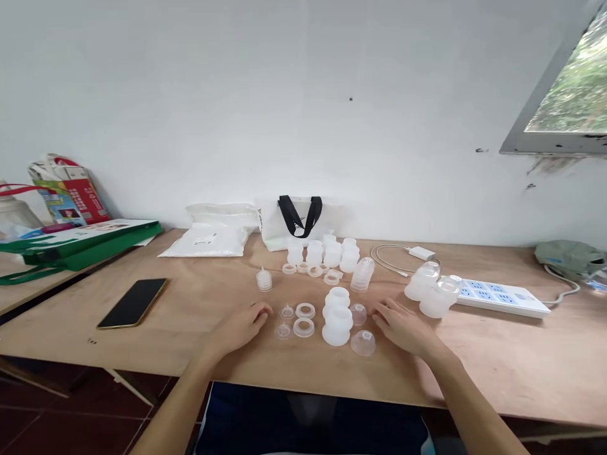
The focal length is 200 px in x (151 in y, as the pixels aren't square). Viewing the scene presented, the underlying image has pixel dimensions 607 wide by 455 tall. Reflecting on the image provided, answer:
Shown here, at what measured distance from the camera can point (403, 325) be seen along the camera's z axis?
0.354 m

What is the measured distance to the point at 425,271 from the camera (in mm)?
475

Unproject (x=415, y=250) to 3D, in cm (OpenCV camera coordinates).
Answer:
(39.8, 10.9, 73.5)

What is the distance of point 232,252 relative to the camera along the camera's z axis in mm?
637

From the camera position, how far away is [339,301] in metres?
0.379

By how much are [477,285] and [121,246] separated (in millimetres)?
1113

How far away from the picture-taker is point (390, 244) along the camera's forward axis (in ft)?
2.666

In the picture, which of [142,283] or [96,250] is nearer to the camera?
[142,283]

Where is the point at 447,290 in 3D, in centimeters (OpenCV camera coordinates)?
(30.1, 17.5, 43.4)

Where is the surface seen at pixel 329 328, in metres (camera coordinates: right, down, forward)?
(0.047, 0.242, 0.364)

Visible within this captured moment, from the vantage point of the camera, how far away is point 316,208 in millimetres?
609

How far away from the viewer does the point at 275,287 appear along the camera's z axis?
0.535 m

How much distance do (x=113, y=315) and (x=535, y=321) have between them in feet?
3.095

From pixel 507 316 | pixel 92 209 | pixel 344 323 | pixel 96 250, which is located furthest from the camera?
pixel 92 209

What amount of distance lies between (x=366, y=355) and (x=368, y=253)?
420 millimetres

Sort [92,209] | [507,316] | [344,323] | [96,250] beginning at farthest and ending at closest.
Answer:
[92,209] > [96,250] > [507,316] > [344,323]

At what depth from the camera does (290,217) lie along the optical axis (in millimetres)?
578

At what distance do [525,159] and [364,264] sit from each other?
2.225 ft

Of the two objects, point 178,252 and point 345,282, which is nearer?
point 345,282

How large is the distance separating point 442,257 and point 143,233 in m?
1.116

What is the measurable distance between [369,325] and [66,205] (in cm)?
110.2

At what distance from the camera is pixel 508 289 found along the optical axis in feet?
1.747
